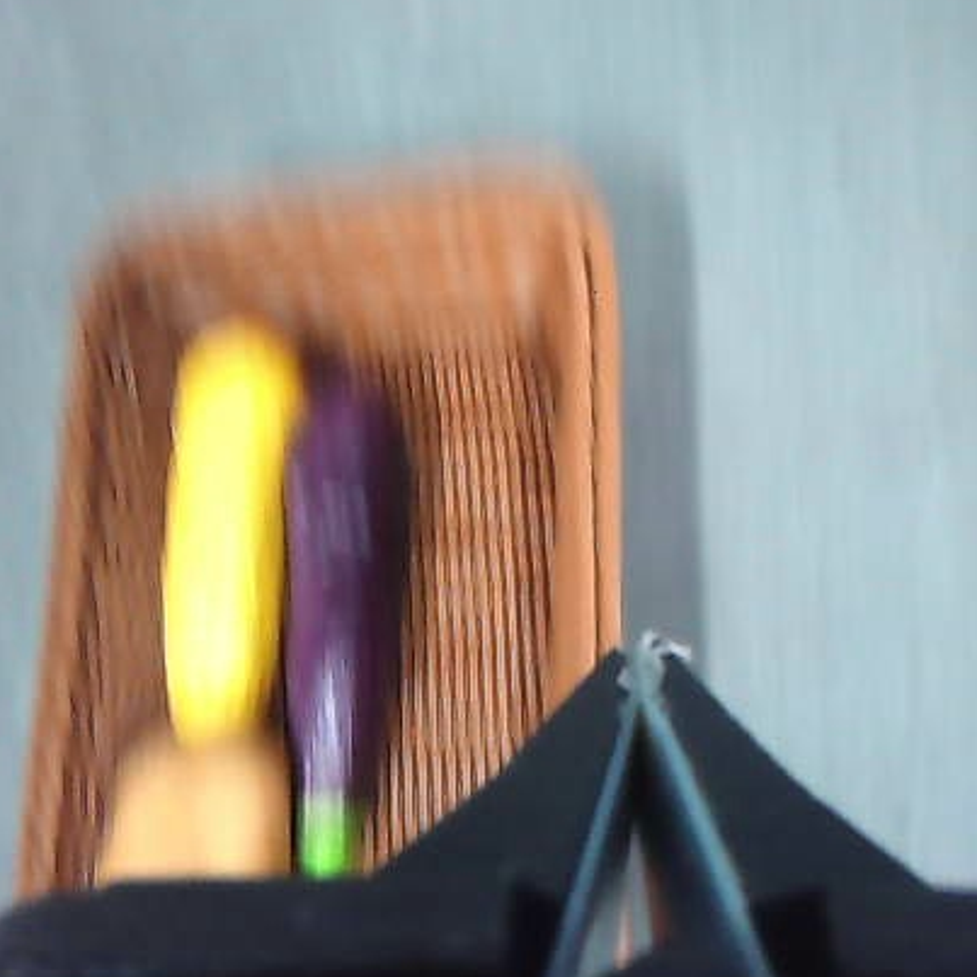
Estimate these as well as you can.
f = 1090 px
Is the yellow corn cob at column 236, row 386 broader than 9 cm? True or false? false
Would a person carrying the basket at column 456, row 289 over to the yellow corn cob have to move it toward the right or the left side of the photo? left
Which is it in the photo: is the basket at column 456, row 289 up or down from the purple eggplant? up
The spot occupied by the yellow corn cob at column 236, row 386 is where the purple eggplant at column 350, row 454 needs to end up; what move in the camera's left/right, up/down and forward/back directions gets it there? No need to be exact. 4 cm to the left / 2 cm up / 1 cm forward
